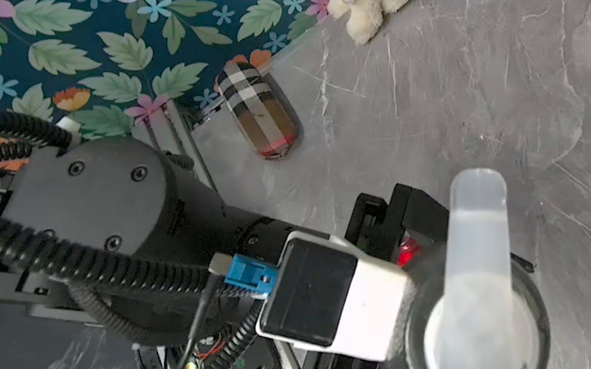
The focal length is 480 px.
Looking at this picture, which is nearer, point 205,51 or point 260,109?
point 260,109

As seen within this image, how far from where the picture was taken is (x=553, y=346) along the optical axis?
17.39 inches

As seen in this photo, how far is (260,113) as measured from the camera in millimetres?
686

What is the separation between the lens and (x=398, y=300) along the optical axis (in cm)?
19.6

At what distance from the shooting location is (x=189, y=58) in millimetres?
773

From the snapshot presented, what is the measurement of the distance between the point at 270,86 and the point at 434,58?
0.240 metres

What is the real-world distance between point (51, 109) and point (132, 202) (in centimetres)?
57.4

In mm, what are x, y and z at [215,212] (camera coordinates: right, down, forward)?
(-34, 12, 265)

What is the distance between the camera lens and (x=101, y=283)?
0.212 metres

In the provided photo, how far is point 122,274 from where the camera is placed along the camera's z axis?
0.698ft

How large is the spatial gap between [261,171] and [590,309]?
437mm

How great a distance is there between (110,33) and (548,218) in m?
0.580

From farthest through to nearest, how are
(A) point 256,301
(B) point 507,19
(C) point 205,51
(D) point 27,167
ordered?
(C) point 205,51
(B) point 507,19
(D) point 27,167
(A) point 256,301

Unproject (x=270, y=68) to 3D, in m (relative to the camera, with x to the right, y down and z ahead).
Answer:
(-0.030, -0.161, 0.753)

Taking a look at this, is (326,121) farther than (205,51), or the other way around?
(205,51)

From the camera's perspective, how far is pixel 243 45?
2.584ft

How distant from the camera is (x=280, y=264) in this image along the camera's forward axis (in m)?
0.200

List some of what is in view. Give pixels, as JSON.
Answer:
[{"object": "whitish nozzle", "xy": [475, 249]}]
